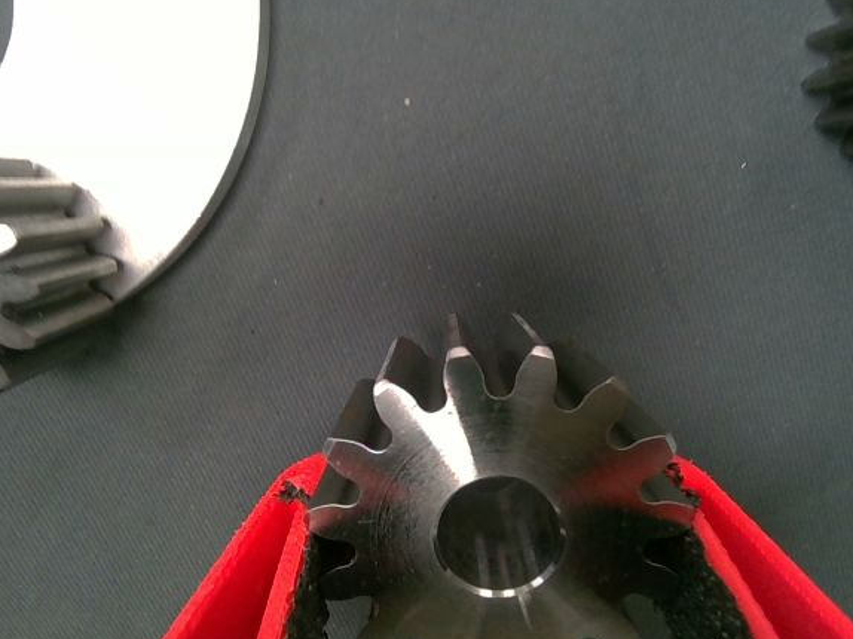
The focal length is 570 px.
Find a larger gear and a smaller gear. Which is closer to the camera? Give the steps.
Larger gear: pixel (549, 538), depth ≈ 7.4 cm
Smaller gear: pixel (27, 271), depth ≈ 9.7 cm
Depths: 7.4 < 9.7
Closer: larger gear
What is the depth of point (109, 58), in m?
0.106
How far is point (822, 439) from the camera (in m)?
0.134
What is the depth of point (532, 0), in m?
0.113
